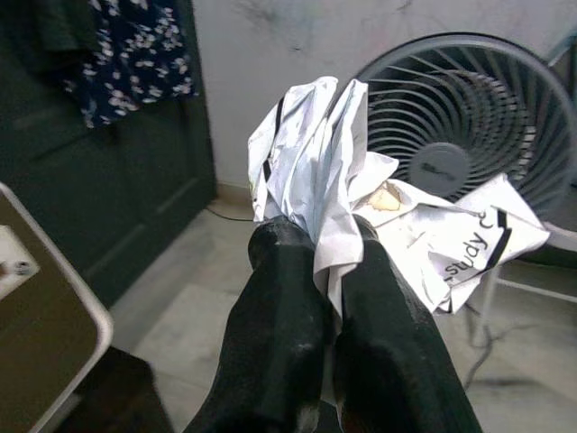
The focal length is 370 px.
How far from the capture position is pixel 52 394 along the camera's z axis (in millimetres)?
346

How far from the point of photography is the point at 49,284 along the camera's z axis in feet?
1.123

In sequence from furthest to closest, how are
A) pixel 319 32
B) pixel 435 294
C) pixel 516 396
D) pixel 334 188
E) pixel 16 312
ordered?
pixel 319 32 > pixel 516 396 > pixel 16 312 > pixel 435 294 > pixel 334 188

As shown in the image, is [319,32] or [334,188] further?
[319,32]

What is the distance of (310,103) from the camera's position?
111 mm

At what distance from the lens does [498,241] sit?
0.106 meters

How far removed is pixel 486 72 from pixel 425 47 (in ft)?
0.207

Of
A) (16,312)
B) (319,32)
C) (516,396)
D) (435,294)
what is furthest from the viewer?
(319,32)

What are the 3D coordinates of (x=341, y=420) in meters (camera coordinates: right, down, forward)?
(0.010, 0.037, 0.066)

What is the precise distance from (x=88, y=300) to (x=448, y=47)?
0.436 meters

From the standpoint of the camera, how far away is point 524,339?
0.950 metres

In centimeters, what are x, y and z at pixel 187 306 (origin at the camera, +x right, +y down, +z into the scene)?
(-28.6, 26.2, 106.0)

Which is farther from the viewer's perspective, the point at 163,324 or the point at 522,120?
the point at 163,324

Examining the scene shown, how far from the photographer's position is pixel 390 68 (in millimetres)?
363

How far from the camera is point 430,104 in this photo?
0.372 metres

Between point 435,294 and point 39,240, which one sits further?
point 39,240

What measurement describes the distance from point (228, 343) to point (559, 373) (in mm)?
1111

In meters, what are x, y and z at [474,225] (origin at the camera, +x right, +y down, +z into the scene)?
(0.055, 0.003, 0.109)

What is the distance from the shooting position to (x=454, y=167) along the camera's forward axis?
37.8 centimetres

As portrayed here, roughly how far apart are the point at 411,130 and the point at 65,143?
2.603ft

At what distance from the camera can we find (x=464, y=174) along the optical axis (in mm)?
379

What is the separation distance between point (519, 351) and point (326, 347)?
1085mm

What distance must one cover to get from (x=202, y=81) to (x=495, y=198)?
130.0cm
